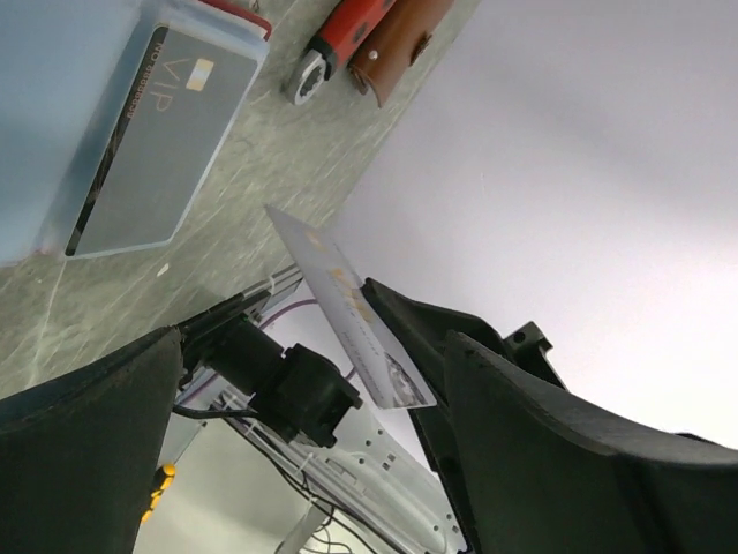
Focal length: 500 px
Q1. side-to-side offset of the brown wallet from fingertips
A1. 5 cm right, approximately.

Q2. Should you shift left or right to be lined up with the red-handled wrench?
A2. The red-handled wrench? right.

Q3. How far away along the pointing direction is the brown wallet from the gripper fingertips?
A3. Roughly 26 cm.

Q4. How far does the hand have to reach forward to get level with the red-handled wrench?
A4. 19 cm more.

